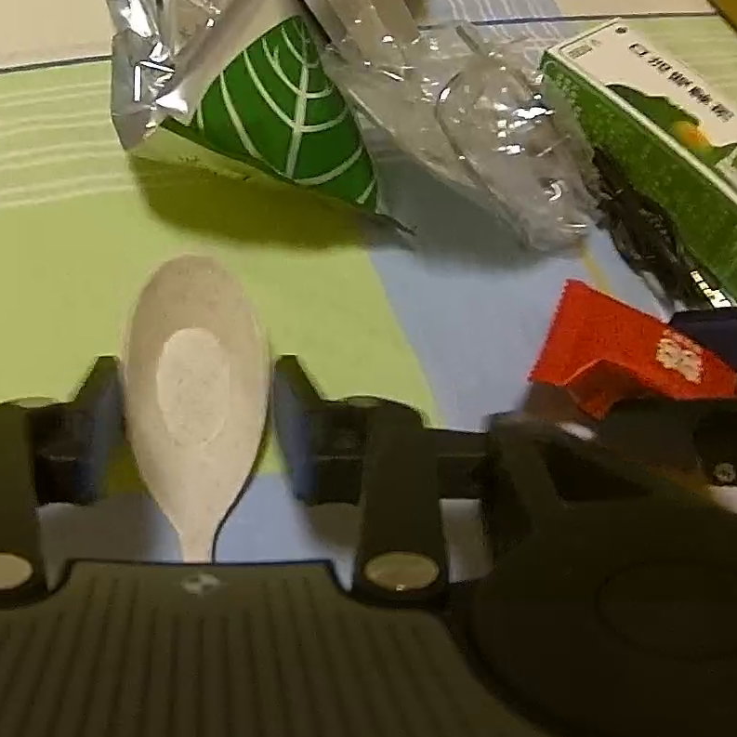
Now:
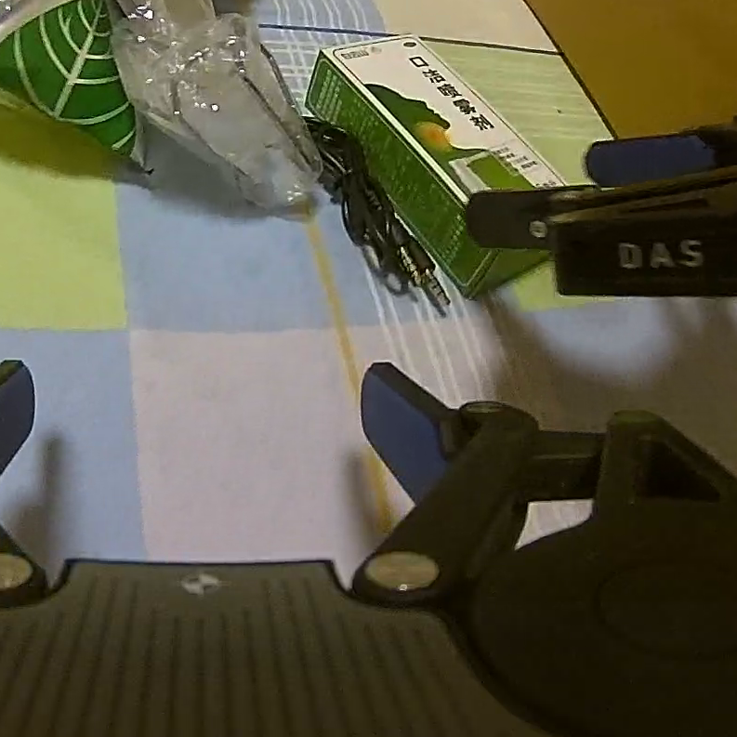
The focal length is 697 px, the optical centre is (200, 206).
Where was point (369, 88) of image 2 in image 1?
[613, 90]
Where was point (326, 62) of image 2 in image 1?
[555, 64]
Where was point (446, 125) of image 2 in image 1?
[696, 121]
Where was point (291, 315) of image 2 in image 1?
hidden
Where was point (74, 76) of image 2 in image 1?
[300, 123]
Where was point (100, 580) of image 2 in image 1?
on the gripper
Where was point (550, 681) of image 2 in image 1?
on the gripper
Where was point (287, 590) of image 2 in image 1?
on the gripper
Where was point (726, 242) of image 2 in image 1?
out of view
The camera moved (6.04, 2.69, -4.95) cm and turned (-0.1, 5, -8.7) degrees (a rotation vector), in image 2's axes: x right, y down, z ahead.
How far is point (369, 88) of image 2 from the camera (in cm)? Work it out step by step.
In image 1: (613, 90)
Lens distortion: too large to triangulate
Depth by eye ≈ 26.6 cm
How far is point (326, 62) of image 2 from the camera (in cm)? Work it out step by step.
In image 1: (555, 64)
Lens distortion: too large to triangulate
Depth by eye ≈ 27.9 cm
